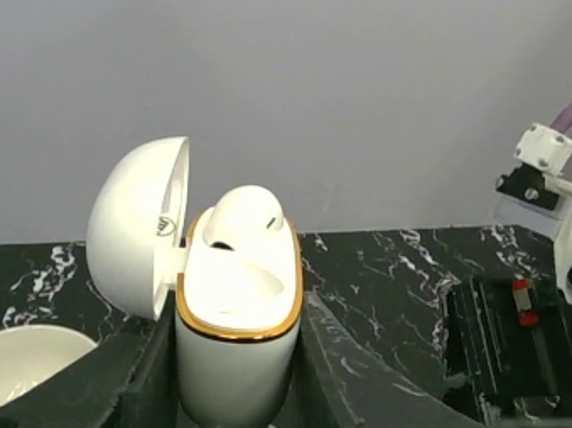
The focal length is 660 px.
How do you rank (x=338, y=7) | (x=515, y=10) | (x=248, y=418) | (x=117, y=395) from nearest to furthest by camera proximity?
(x=117, y=395) < (x=248, y=418) < (x=338, y=7) < (x=515, y=10)

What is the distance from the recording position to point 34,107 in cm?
68.2

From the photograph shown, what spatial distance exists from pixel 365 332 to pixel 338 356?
605 mm

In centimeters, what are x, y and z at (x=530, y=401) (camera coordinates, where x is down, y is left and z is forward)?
(7.4, -9.5, 26.2)

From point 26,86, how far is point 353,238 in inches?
17.39

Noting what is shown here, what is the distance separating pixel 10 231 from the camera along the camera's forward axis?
744 mm

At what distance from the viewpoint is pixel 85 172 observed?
0.74m

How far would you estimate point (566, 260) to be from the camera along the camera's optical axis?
29.8 cm

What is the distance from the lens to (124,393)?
84 mm

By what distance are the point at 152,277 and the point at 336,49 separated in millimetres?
677

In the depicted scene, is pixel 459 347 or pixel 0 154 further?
pixel 0 154

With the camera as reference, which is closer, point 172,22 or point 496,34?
point 172,22

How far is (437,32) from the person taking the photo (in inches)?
30.81

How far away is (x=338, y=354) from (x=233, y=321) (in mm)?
18

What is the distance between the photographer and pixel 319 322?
0.387ft

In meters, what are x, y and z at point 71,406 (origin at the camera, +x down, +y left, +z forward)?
(0.024, 0.026, 0.078)

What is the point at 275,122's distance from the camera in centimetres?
77.7

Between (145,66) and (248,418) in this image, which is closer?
(248,418)

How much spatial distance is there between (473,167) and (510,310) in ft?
2.12

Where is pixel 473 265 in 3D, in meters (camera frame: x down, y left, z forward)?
(0.065, -0.236, 0.850)

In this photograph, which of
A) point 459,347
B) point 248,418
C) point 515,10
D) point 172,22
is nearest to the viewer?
point 248,418

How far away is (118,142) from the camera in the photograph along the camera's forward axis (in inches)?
28.74

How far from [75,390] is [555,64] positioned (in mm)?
881
